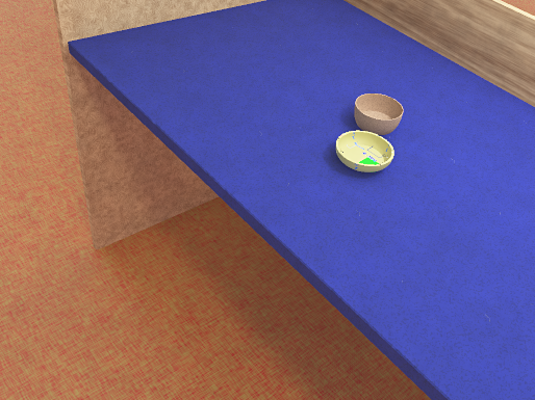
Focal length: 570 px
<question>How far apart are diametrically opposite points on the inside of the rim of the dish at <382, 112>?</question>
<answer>Around 0.097 metres.</answer>
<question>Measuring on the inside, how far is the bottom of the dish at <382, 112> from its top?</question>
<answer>Around 0.039 metres.</answer>
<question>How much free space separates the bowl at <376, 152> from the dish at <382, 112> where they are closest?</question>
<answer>Around 0.031 metres.</answer>
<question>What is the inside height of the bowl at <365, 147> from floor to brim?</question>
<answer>Around 0.023 metres.</answer>
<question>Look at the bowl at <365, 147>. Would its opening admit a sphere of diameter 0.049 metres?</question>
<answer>Yes.</answer>
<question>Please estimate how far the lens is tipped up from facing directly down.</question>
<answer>Around 48 degrees.</answer>
